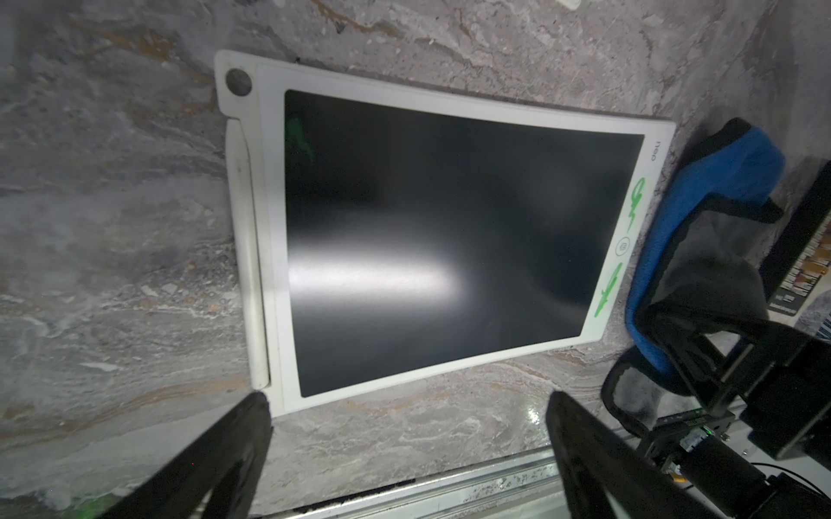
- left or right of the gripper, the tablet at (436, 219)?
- The tablet at (436, 219)? right.
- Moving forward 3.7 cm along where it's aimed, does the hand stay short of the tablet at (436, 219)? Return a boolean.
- True
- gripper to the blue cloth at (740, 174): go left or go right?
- I'd say right.
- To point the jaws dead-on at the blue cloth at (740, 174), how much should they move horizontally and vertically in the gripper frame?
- Shift 23.4 cm right and 3.9 cm up.
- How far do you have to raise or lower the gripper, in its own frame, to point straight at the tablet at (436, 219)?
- You'd move 3.1 cm up.
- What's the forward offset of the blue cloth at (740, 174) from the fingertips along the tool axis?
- Looks like 14.3 cm.
